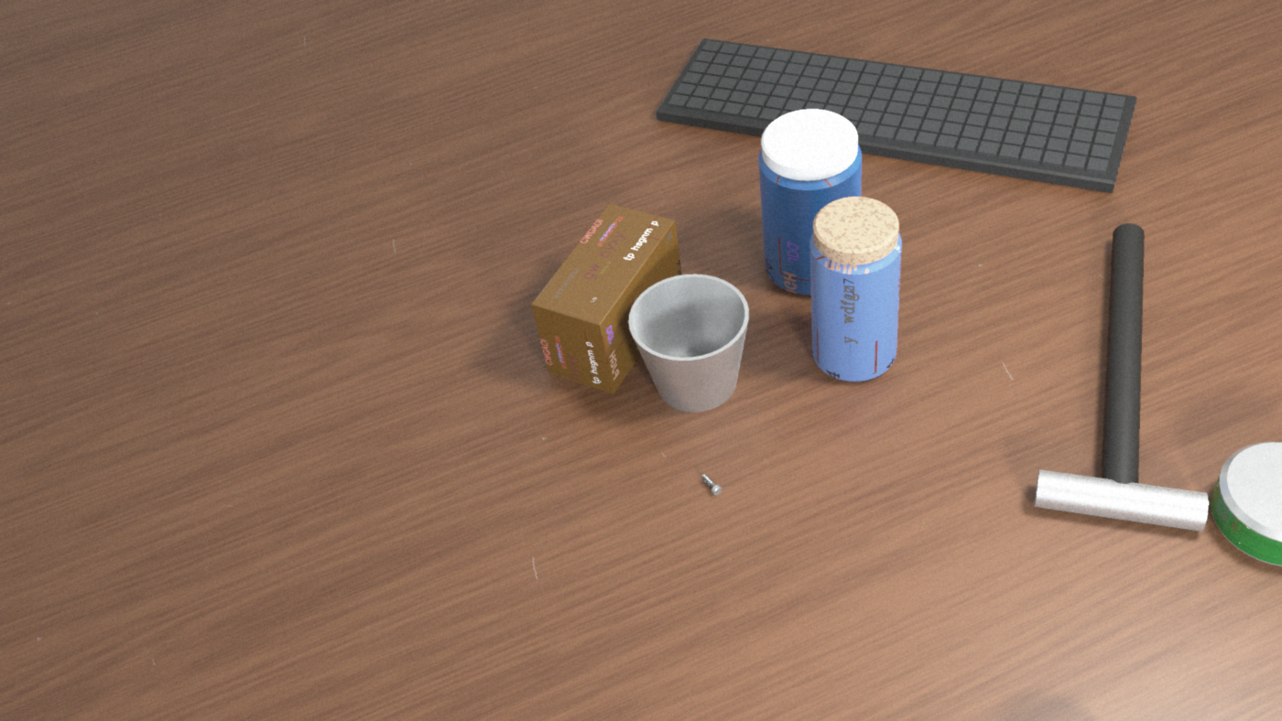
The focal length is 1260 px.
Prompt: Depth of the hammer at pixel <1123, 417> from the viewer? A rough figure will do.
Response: 907 mm

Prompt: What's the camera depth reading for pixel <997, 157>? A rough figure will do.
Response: 1133 mm

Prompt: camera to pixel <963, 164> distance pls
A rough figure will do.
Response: 1142 mm

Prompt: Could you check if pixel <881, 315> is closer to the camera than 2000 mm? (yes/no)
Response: yes

